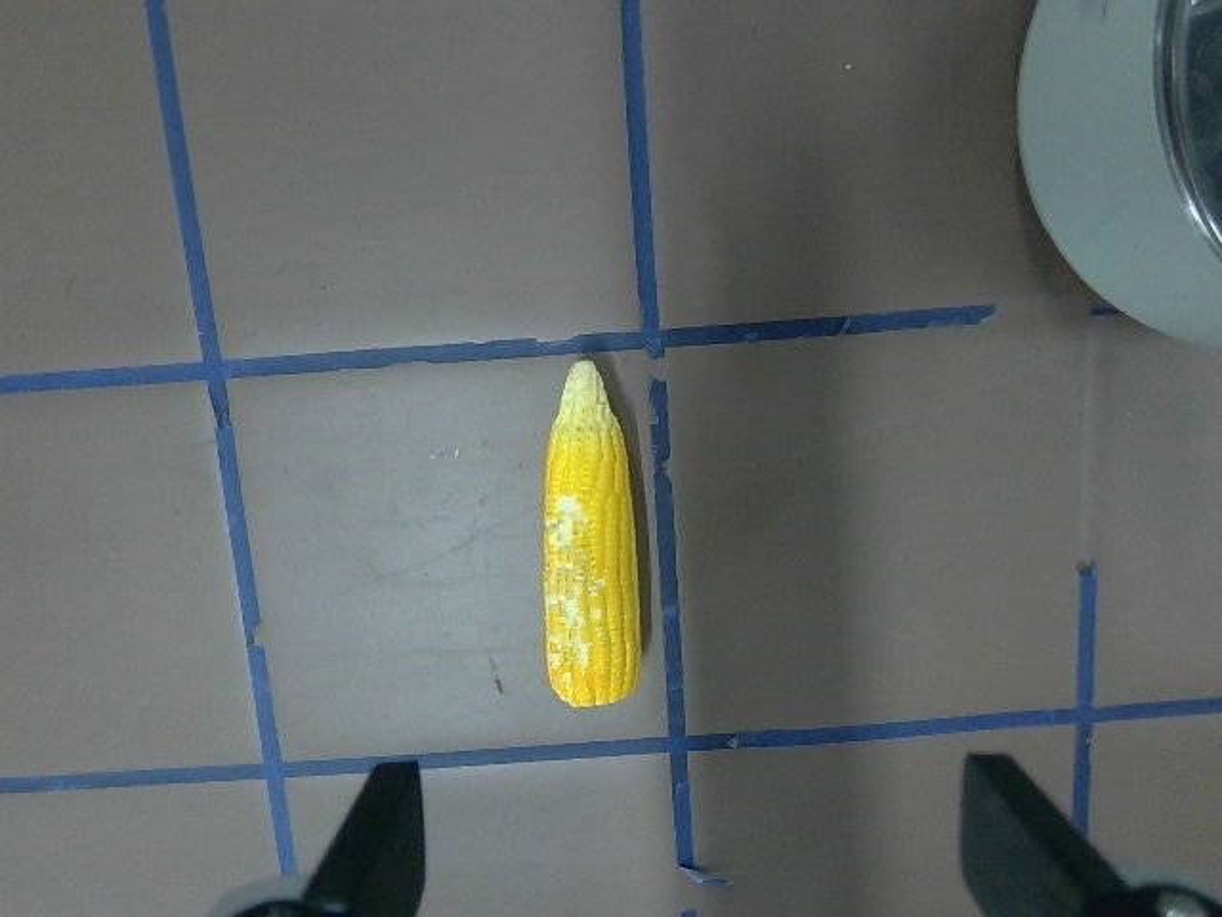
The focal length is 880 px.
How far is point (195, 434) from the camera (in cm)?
49.2
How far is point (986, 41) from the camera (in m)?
0.452
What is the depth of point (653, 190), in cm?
46.6
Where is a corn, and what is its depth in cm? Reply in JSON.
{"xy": [592, 597], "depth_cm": 46.8}
